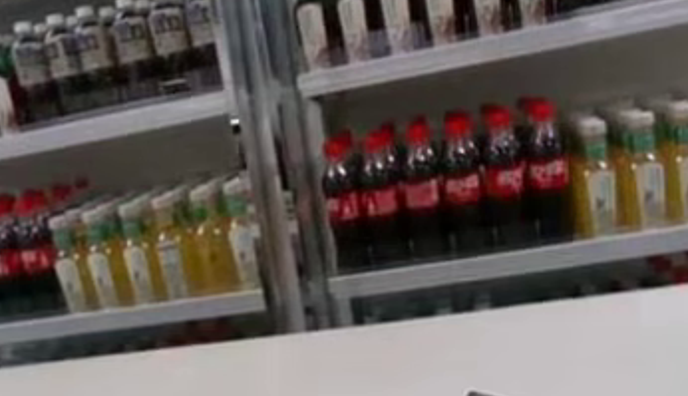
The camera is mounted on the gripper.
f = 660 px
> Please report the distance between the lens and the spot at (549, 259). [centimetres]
about 110.9 cm
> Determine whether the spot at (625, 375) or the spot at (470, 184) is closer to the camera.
the spot at (625, 375)
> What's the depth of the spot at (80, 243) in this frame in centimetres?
about 127.3 cm
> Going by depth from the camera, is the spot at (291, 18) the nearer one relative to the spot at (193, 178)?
yes
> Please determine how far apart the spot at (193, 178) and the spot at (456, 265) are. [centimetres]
about 63.3 cm
